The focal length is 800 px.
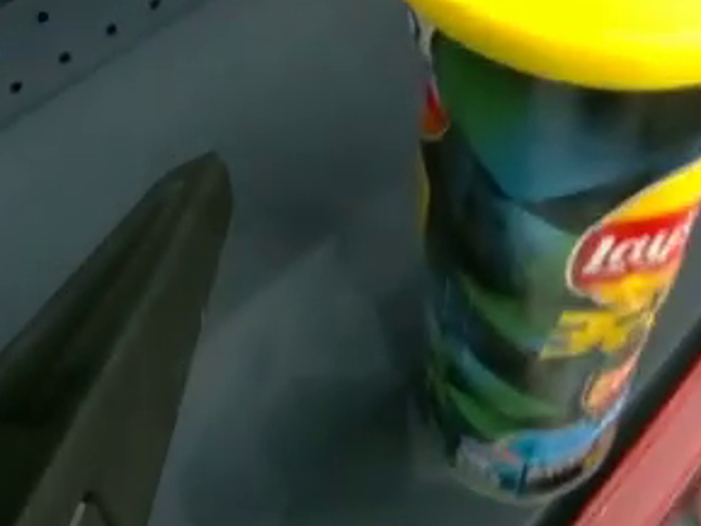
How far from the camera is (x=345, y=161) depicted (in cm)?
33.7

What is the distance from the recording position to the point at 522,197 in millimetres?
125

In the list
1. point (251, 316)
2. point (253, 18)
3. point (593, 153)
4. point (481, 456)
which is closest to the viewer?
point (593, 153)

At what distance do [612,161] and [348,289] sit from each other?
7.76 inches

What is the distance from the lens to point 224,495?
0.883 ft

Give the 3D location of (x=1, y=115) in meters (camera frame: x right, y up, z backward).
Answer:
(-0.149, 0.065, -0.370)

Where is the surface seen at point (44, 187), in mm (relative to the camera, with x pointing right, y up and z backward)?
(-124, 32, -352)

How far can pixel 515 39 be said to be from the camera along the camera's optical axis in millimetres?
96

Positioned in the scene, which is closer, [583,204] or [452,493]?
[583,204]

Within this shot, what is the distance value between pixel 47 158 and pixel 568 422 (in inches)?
10.30

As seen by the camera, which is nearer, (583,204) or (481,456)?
(583,204)

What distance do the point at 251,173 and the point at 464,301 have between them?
19.3 centimetres

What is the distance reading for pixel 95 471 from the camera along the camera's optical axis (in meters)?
0.089

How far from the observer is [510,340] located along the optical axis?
0.164 metres

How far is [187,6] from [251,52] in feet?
0.150

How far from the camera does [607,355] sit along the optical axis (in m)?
0.168

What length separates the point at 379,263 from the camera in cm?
30.7

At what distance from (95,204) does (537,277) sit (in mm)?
245

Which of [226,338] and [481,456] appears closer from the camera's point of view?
[481,456]

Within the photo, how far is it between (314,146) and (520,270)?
214 millimetres

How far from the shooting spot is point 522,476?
0.731ft

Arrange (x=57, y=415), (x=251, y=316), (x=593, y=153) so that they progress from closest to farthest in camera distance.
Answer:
(x=57, y=415)
(x=593, y=153)
(x=251, y=316)

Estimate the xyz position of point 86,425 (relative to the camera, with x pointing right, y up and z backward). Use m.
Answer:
(-0.026, -0.016, -0.086)
